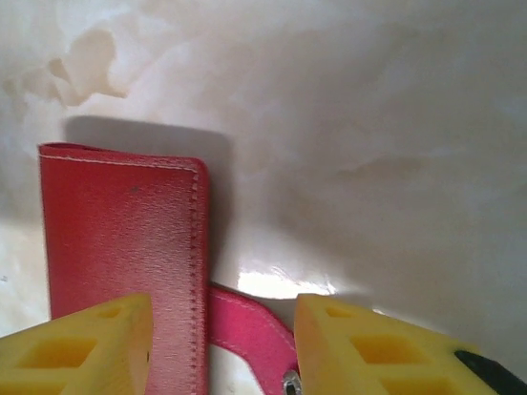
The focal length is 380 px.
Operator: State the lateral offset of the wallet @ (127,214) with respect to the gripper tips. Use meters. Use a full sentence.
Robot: Compared with the fingertips, the wallet @ (127,214) sits off to the side by 0.032m left.
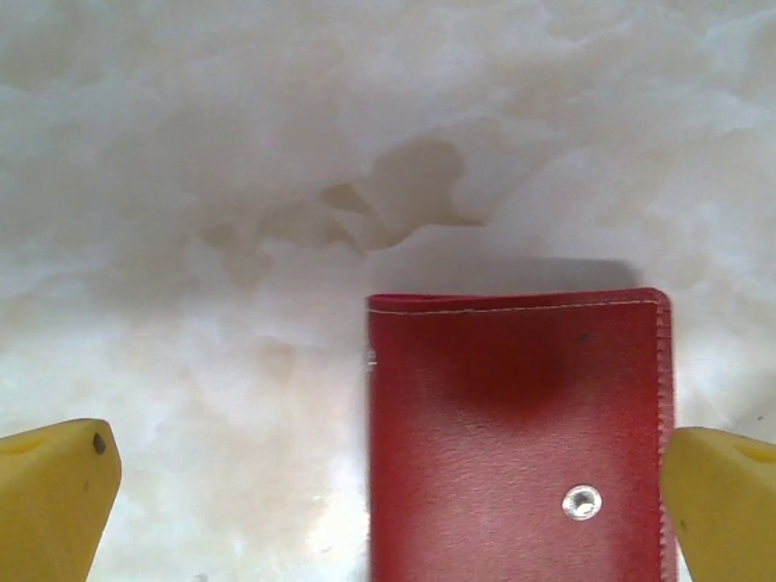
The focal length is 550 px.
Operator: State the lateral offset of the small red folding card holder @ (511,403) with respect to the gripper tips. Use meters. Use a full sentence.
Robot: Compared with the fingertips, the small red folding card holder @ (511,403) sits off to the side by 0.030m right.
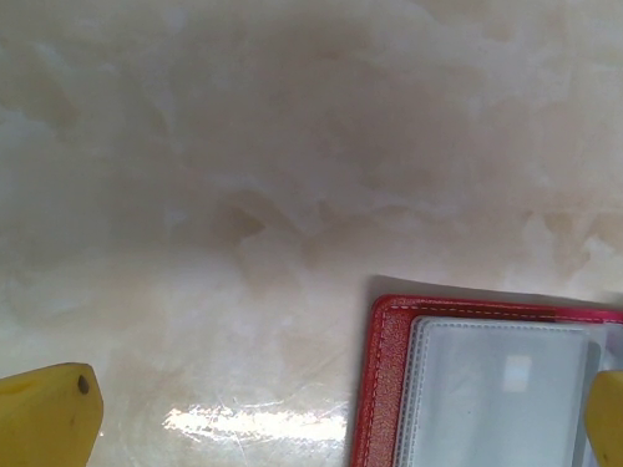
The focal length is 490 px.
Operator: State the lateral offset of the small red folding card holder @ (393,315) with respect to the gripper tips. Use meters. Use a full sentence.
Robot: Compared with the fingertips, the small red folding card holder @ (393,315) sits off to the side by 0.014m right.
